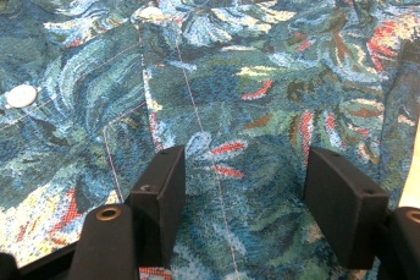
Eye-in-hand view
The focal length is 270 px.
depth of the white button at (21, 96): 11cm
